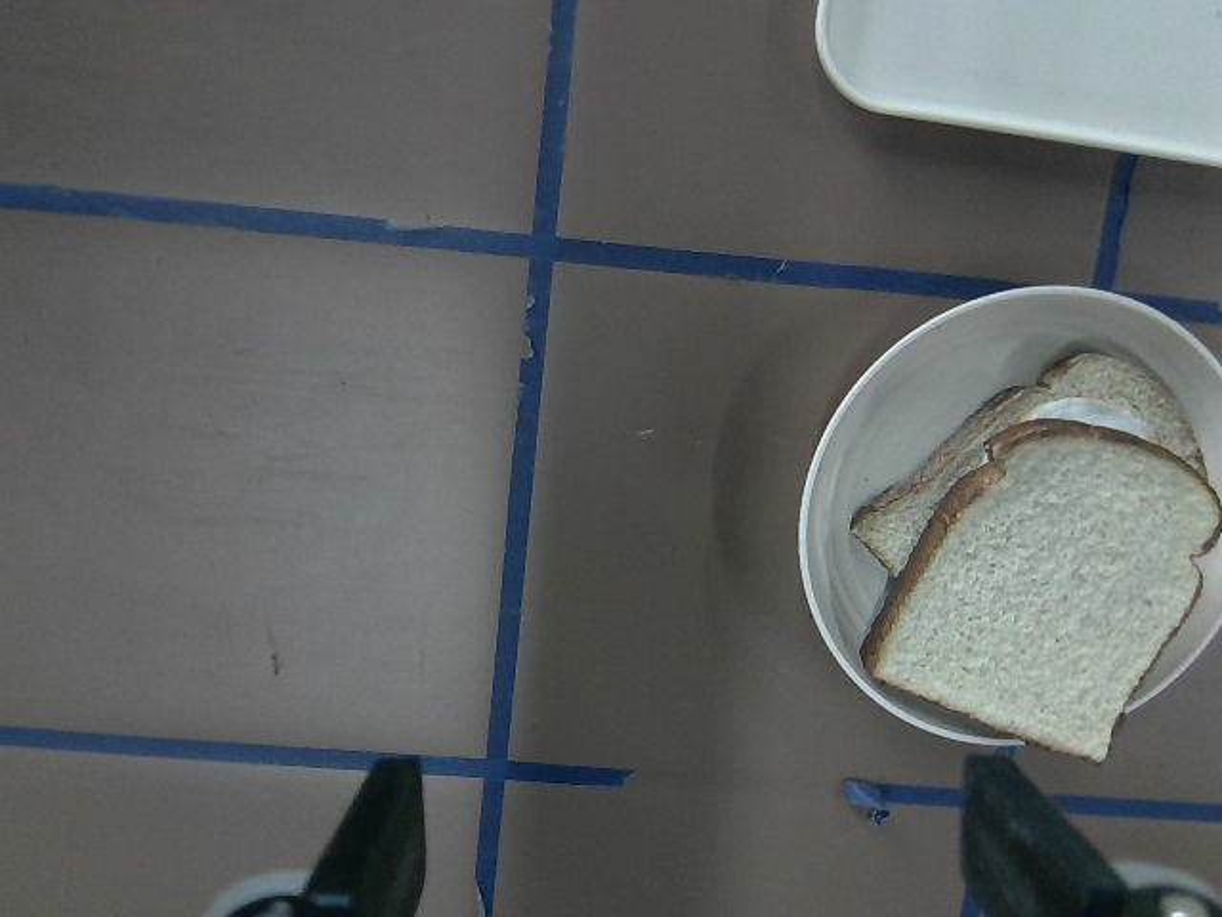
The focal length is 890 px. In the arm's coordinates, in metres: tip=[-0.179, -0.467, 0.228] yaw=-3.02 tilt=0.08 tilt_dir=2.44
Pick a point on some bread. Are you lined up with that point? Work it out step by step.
Bread: at (1041, 593)
Going straight down, the gripper lands at: (620, 504)
Gap right in the image ≈ 0.172 m
Gap up in the image ≈ -0.034 m
Image right, in the arm's axes = (cos(yaw), sin(yaw)) = (cos(-3.02), sin(-3.02)) = (-0.993, -0.121)
Image up, in the arm's axes = (-sin(yaw), cos(yaw)) = (0.121, -0.993)
Move = gap right · image right + gap up · image up = 0.172 · (-0.993, -0.121) + (-0.034) · (0.121, -0.993) = (-0.175, 0.013) m
Goal = tip + move = (-0.179, -0.467) + (-0.175, 0.013) = (-0.354, -0.454) m
Distance to move = √((-0.175)² + 0.013²) = 0.175 m
Lined up (within 0.02 m)? 0.175 ≥ 0.02, so no
